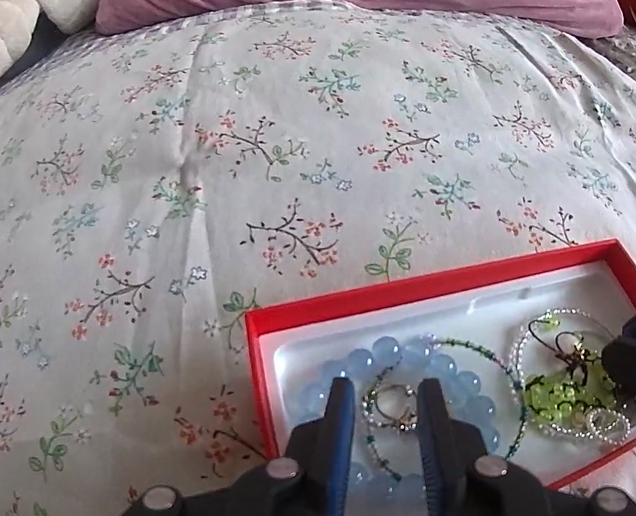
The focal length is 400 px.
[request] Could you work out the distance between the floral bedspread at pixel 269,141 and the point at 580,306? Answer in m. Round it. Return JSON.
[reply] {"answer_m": 0.22}
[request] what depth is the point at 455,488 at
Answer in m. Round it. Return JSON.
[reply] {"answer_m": 0.07}
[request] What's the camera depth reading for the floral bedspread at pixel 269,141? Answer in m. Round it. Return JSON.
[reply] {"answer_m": 0.27}
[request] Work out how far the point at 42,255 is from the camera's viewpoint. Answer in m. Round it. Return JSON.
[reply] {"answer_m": 0.23}
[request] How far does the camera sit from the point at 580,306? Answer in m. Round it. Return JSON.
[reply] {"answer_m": 0.16}
